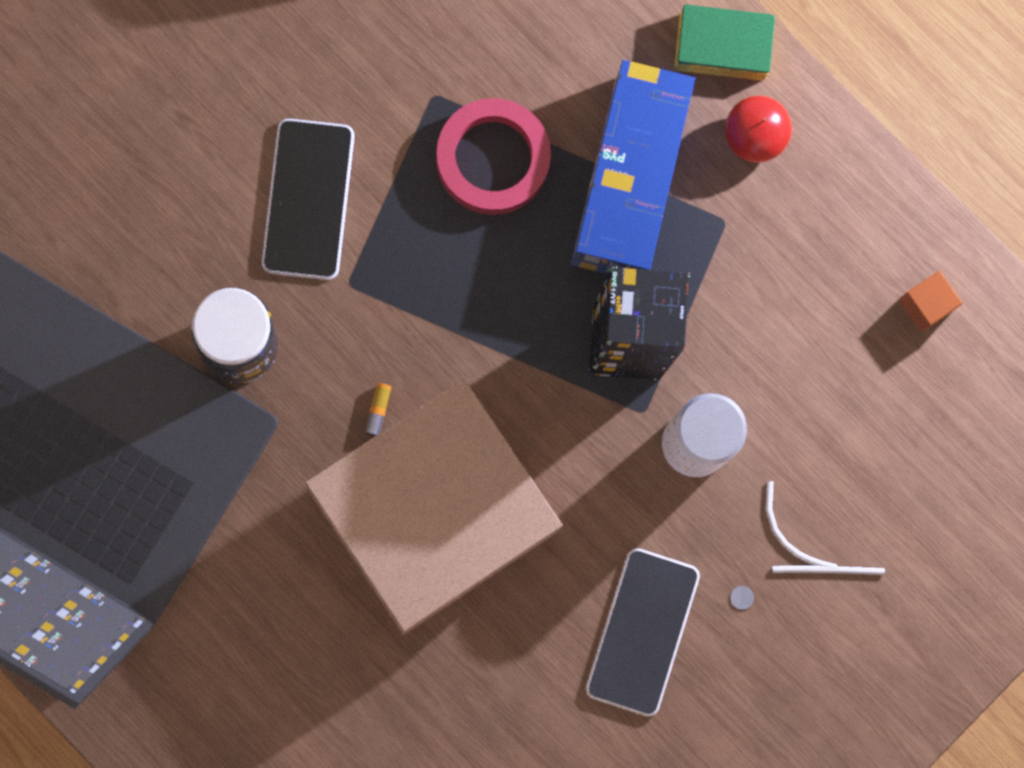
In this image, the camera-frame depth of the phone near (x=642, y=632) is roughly two hundred twenty-nine centimetres.
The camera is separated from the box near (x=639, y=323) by two hundred fourteen centimetres.
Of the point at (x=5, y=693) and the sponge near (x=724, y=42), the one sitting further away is the point at (x=5, y=693).
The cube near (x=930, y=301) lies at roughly two hundred thirty-two centimetres from the camera.
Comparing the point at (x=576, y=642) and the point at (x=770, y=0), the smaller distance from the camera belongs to the point at (x=576, y=642).
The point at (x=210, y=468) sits two hundred twenty-nine centimetres from the camera.
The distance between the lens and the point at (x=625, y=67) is two hundred thirty-one centimetres.
